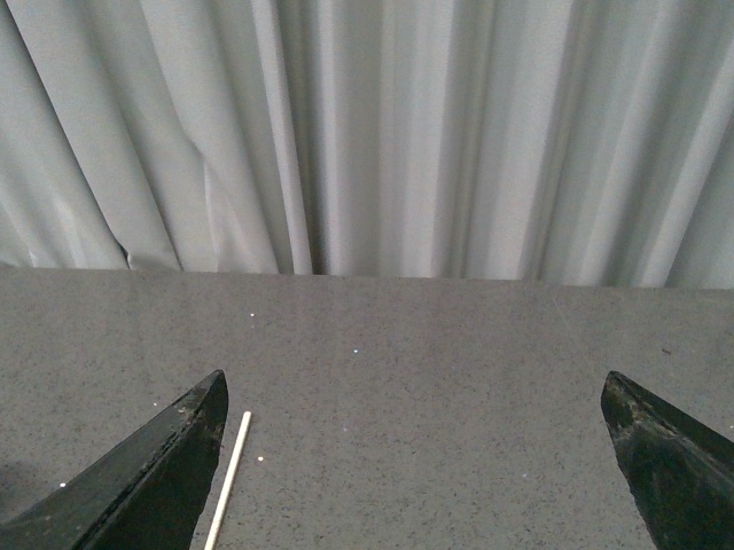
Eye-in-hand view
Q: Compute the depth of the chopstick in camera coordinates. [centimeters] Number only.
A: 39.0
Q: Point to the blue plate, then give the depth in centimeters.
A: not found
